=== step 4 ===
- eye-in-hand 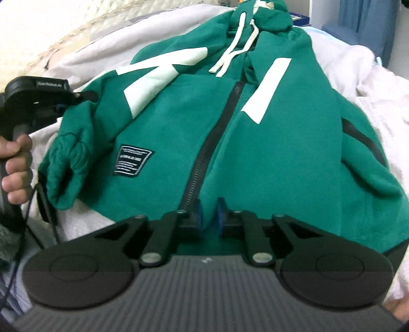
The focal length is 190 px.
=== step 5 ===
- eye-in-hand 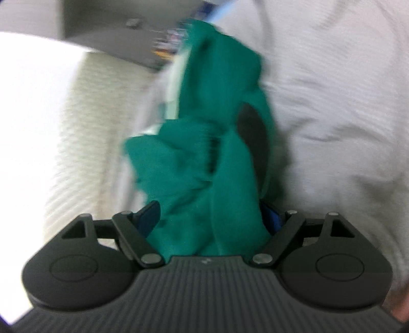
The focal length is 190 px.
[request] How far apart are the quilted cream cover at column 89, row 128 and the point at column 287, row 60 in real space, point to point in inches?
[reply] The distance separating the quilted cream cover at column 89, row 128 and the point at column 287, row 60 is roughly 40.7 in.
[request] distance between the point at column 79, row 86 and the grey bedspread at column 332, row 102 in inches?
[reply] distance from the point at column 79, row 86 to the grey bedspread at column 332, row 102 is roughly 47.1 in
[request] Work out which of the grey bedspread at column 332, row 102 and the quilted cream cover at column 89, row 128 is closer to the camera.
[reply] In this photo, of the grey bedspread at column 332, row 102 and the quilted cream cover at column 89, row 128, the one closer to the camera is the grey bedspread.
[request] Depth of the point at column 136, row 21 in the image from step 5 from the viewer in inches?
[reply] The photo places the point at column 136, row 21 in the image from step 5 at a depth of 41.5 in.
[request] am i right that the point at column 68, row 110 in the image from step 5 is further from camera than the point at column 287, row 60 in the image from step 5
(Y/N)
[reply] Y
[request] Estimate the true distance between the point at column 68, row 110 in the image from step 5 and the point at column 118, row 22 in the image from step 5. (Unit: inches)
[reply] Between the point at column 68, row 110 in the image from step 5 and the point at column 118, row 22 in the image from step 5, the distance is 30.3 in.
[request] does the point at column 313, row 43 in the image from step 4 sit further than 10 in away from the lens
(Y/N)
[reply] Y
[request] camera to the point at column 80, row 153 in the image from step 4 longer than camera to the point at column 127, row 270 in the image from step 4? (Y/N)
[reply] Y
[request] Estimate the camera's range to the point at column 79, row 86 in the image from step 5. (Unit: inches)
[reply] The camera sees the point at column 79, row 86 in the image from step 5 at a depth of 34.2 in.
